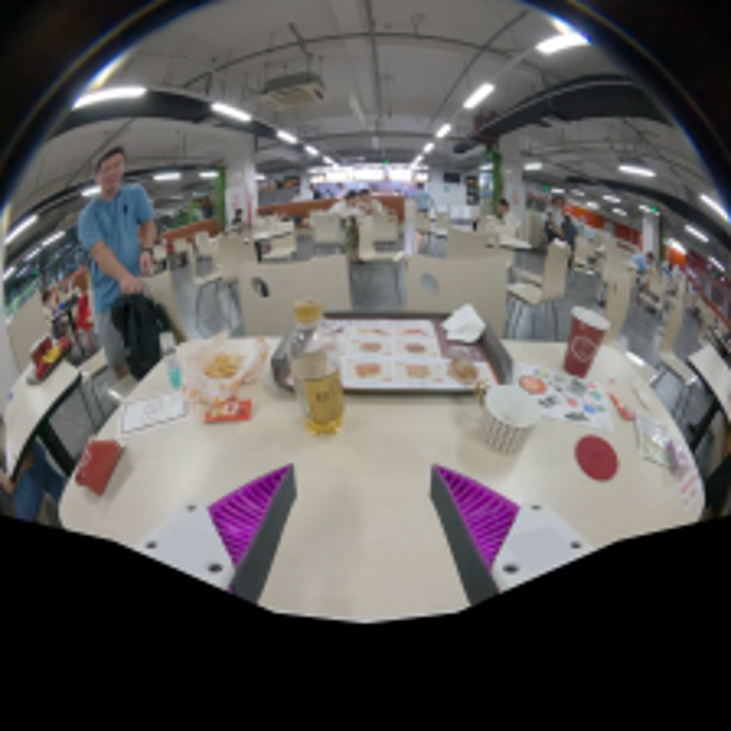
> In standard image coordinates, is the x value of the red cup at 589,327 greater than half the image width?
yes
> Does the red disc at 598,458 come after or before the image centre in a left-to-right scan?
after
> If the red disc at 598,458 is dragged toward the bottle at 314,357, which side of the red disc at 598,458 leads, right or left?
left
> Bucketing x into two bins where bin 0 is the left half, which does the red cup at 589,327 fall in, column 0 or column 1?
column 1
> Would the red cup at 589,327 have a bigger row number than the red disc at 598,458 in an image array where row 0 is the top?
no
